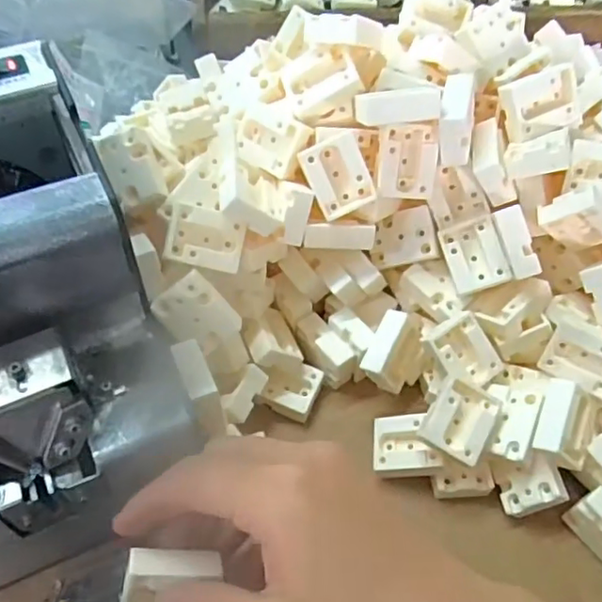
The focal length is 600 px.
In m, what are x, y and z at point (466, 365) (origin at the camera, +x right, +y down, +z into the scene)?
(0.084, 0.033, 0.307)

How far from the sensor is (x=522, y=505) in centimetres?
28.4

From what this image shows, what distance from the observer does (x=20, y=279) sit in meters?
0.213

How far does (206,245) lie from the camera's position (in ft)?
0.954

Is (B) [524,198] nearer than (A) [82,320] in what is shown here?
No

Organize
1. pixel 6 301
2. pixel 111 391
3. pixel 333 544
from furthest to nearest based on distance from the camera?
pixel 111 391, pixel 6 301, pixel 333 544

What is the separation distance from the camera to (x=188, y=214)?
281 mm

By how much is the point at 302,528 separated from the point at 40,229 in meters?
0.133

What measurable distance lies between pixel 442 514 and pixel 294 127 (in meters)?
0.201

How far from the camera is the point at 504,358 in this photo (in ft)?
1.008

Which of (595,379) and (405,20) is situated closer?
(595,379)

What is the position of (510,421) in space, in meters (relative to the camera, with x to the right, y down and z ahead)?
(0.100, 0.058, 0.287)

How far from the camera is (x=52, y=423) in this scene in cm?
22.0

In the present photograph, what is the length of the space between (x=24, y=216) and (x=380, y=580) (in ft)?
0.558

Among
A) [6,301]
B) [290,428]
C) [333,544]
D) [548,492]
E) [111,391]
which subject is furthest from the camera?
[290,428]

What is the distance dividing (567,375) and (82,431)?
21.9 centimetres

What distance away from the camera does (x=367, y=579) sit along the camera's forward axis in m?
0.194

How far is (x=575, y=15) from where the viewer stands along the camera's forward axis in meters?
0.510

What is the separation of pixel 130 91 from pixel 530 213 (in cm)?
28.7

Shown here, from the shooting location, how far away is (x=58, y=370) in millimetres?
218

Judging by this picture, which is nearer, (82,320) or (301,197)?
(82,320)

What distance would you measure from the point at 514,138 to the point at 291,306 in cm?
14.2

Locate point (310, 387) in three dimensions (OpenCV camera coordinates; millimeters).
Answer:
(5, 46, 321)
